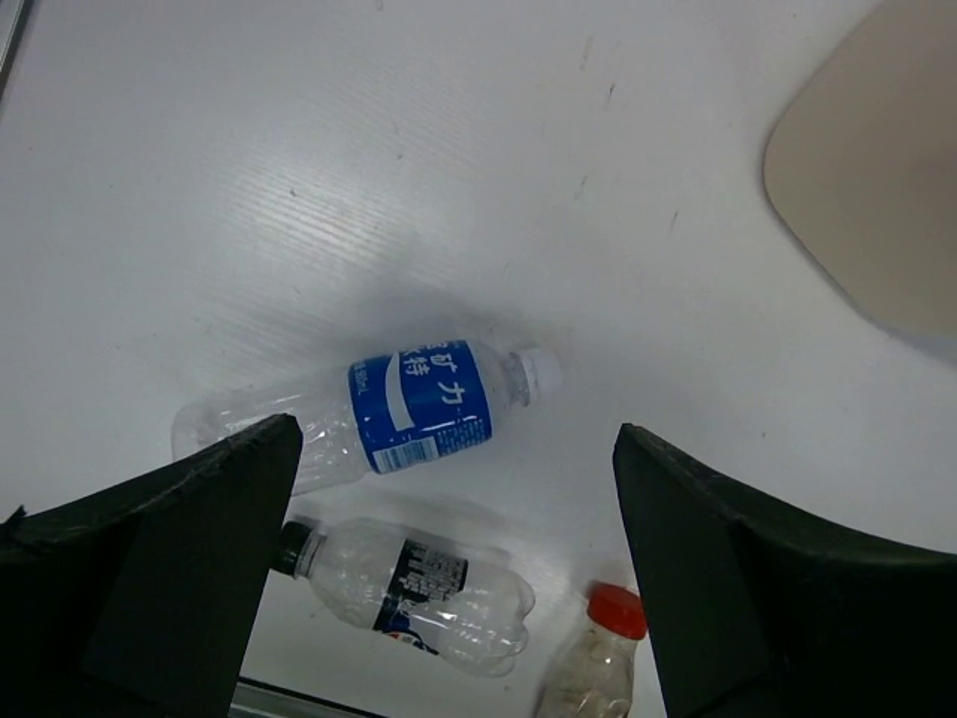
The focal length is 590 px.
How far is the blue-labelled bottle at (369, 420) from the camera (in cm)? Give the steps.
Physical span ≈ 6.0 cm
Endpoints: (355, 363), (382, 473)
Apparent span = sqrt((382 - 355)^2 + (473 - 363)^2) = 113 px
Depth = focal length * physical span / apparent span = 590 * 6.0 / 113 = 31.3 cm
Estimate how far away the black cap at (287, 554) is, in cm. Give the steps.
Physical span ≈ 3.0 cm
Endpoints: (280, 572), (300, 522)
Apparent span = sqrt((300 - 280)^2 + (572 - 522)^2) = 54 px
Depth = focal length * physical span / apparent span = 590 * 3.0 / 54 = 32.8 cm
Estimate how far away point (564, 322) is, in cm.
36.6
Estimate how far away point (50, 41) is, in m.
0.302
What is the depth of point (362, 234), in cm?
34.0
